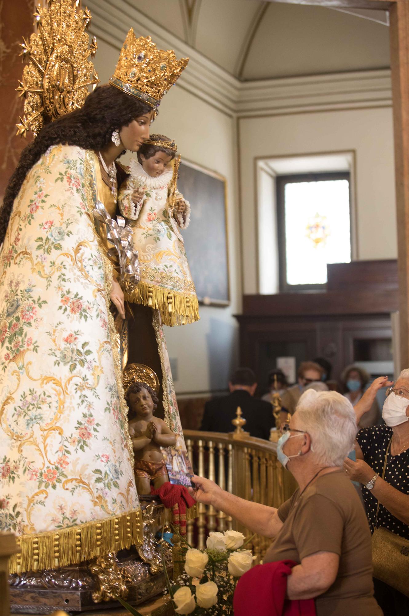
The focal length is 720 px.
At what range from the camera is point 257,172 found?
12367mm

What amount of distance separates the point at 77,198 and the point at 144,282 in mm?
641

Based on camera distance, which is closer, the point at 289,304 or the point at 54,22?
the point at 54,22

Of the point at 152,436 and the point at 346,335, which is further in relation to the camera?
the point at 346,335

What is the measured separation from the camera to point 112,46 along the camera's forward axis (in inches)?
343

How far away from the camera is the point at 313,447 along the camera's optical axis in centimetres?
258

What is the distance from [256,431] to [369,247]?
591cm

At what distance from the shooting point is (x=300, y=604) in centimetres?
245

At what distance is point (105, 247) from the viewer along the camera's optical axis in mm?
3600

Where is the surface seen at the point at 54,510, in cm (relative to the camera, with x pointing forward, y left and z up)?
(309, 64, -87)

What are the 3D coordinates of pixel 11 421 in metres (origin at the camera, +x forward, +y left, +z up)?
(3.21, 0.86, -0.51)

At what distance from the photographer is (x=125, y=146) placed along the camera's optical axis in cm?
370

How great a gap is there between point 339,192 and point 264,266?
6.62ft

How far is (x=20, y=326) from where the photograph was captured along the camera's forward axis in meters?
3.32

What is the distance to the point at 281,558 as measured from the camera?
8.30 ft

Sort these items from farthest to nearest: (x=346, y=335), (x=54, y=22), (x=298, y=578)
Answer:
(x=346, y=335)
(x=54, y=22)
(x=298, y=578)

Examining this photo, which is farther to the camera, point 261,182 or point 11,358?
point 261,182

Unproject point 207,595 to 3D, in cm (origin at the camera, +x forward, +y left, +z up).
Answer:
(272, -1, -109)

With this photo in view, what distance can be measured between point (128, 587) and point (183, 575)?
339 millimetres

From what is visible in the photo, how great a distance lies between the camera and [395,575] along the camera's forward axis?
3.28m

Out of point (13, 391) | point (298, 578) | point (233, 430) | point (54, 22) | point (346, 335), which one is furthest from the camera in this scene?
point (346, 335)

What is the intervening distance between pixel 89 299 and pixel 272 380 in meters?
5.69

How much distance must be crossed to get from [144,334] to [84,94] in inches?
54.8
